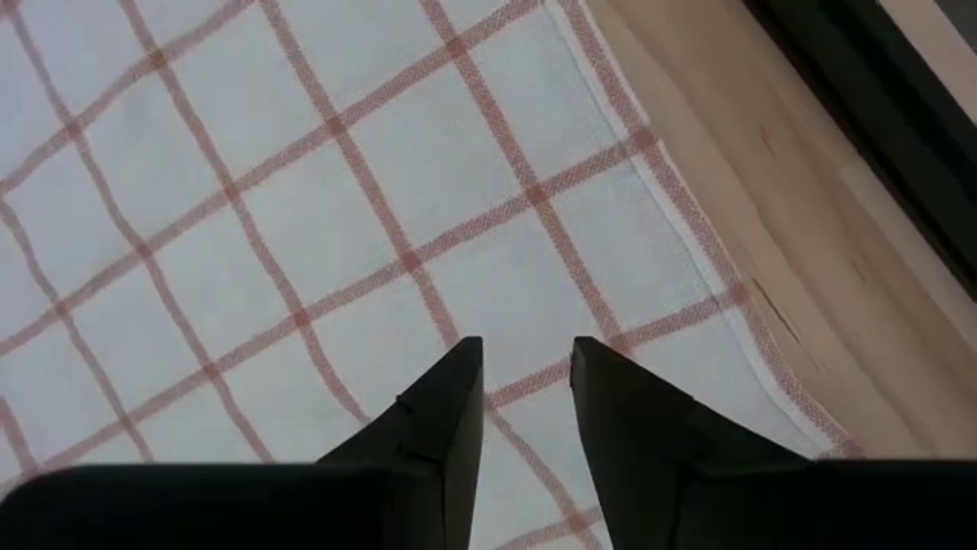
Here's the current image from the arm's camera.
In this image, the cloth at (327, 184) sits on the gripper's left.
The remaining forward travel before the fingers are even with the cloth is 11.1 centimeters.
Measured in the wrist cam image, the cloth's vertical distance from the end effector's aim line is 1.9 centimeters up.
